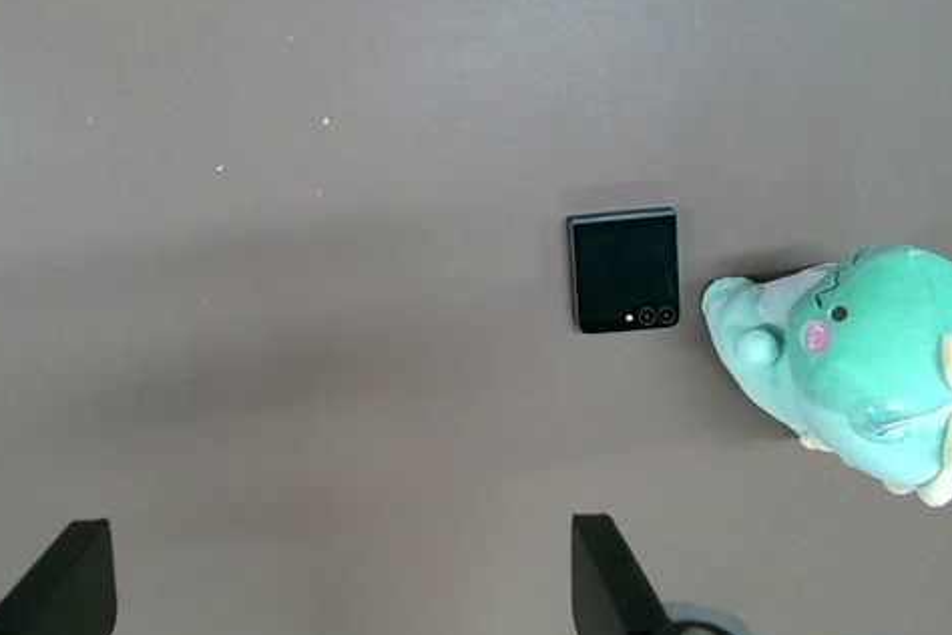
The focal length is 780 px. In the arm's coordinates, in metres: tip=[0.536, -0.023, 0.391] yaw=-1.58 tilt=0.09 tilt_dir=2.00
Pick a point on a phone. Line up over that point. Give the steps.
Phone: at (625, 270)
Where the gripper would land: (418, 246)
Gap right in the image ~ 0.144 m
Gap up in the image ~ -0.015 m
Image right, in the arm's axes = (cos(yaw), sin(yaw)) = (cos(-1.58), sin(-1.58)) = (-0.009, -1.000)
Image up, in the arm's axes = (-sin(yaw), cos(yaw)) = (1.000, -0.009)
Move = gap right * image right + gap up * image up = 0.144 * (-0.009, -1.000) + (-0.015) * (1.000, -0.009) = (-0.016, -0.144) m
Target = tip + move = (0.536, -0.023) + (-0.016, -0.144) = (0.520, -0.167) m
Length of the move = sqrt((-0.016)**2 + (-0.144)**2) = 0.145 m
Lined up before the move (within 0.02 m)? 0.145 >= 0.02, so no
